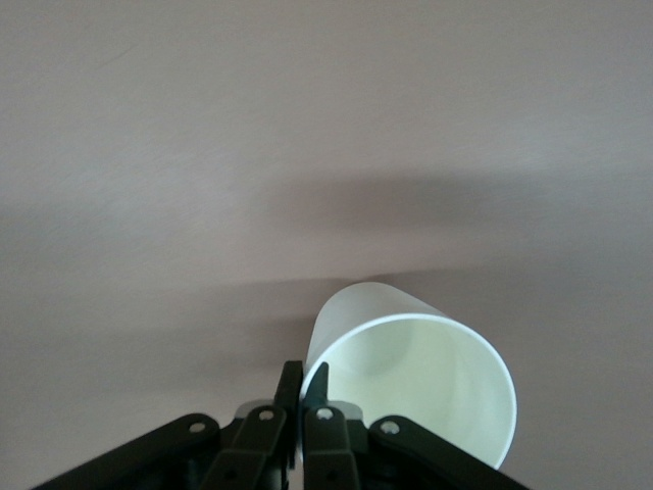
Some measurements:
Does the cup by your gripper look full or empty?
It looks empty
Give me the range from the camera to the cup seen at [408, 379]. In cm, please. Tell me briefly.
It's about 20.7 cm away.
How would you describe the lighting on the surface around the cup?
Dim and uneven, with soft shadows
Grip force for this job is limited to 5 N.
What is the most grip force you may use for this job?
You may use at most 5 N of grip force.
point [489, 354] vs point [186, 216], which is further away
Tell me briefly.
Point [186, 216] is deeper.
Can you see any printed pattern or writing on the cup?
No, the visible parts of the cup are plain white with no print.
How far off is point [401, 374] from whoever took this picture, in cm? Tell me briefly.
Around 21.1 cm.
